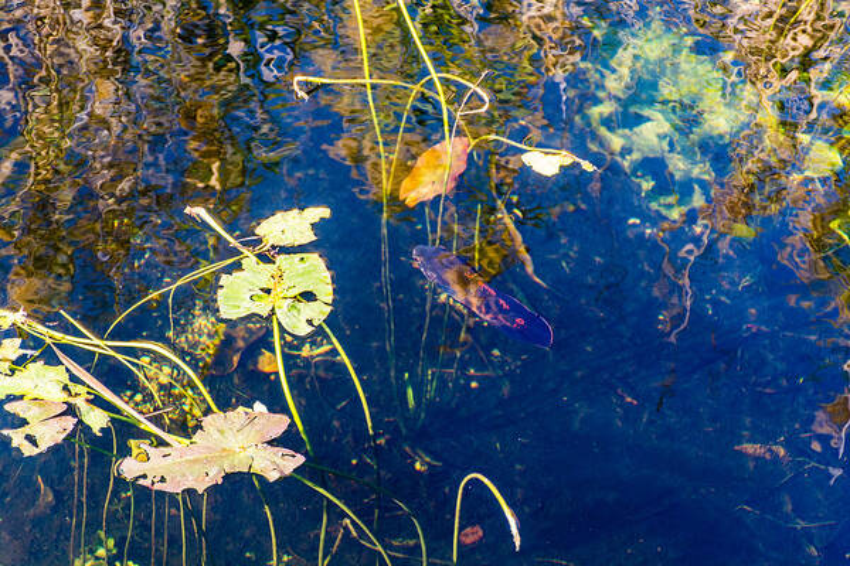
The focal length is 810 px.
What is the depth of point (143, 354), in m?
0.987
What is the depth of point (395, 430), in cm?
92.7
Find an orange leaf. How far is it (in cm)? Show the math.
Position in the image: (434, 173)
Edge pixels: (403, 200), (468, 140)
Apparent size = sqrt((468 - 403)^2 + (200 - 140)^2) = 88 px
Actual size: about 12.5 cm
Distance from the camera = focal length * actual size / apparent size = 810 * 12.5 / 88 = 115.1 cm
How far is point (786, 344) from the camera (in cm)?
96.9
